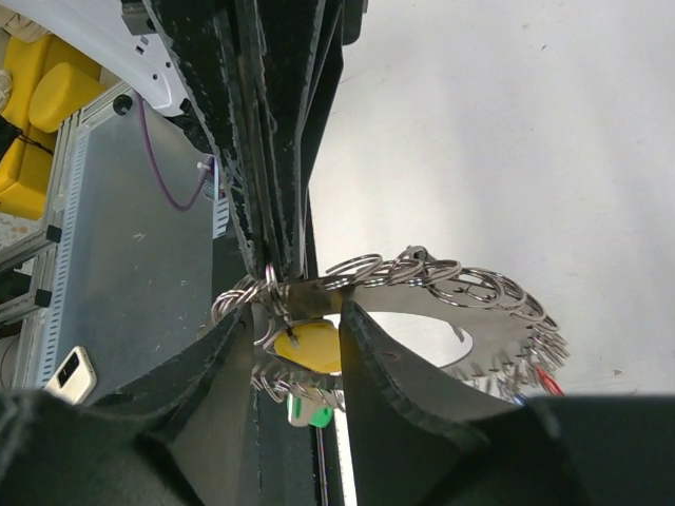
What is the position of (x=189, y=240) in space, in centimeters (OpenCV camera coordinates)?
(-20.6, -1.7, 61.5)

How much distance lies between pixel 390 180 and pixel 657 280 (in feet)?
0.806

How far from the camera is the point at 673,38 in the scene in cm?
40.1

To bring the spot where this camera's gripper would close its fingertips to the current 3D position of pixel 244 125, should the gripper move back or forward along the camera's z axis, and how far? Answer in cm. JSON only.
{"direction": "back", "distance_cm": 3.8}

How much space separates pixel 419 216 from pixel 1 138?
2.457 m

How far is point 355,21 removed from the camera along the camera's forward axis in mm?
152

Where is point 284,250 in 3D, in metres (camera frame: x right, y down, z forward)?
(-0.016, -0.001, 0.131)

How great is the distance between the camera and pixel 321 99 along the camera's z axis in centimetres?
15.0

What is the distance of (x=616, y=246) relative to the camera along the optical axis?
14.52 inches

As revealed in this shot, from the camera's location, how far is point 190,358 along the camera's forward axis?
0.303ft

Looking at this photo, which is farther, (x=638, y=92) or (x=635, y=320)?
(x=638, y=92)

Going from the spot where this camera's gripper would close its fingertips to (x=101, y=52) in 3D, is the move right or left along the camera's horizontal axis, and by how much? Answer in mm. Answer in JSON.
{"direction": "left", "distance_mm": 210}

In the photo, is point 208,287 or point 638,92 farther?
point 208,287

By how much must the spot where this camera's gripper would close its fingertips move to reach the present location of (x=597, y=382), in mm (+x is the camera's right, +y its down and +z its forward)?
(202, 75, 197)

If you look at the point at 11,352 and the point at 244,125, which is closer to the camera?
the point at 244,125

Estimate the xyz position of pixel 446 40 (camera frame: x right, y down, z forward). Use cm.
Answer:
(11.9, -23.5, 51.4)

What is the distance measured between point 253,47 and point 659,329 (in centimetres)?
35.6

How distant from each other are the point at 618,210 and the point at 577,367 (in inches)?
5.07

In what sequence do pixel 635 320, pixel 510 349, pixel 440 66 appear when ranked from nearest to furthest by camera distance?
pixel 510 349 < pixel 635 320 < pixel 440 66

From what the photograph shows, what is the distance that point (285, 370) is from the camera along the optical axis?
167 mm

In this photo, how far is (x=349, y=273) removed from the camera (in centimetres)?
14.9

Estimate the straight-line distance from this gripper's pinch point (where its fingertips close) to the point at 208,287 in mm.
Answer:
446

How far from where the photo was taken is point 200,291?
57.2 cm

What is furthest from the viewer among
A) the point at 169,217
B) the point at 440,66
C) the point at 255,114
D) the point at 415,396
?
the point at 169,217

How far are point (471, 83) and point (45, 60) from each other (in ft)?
8.768

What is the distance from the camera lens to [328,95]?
152 millimetres

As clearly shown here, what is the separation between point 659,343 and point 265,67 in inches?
13.84
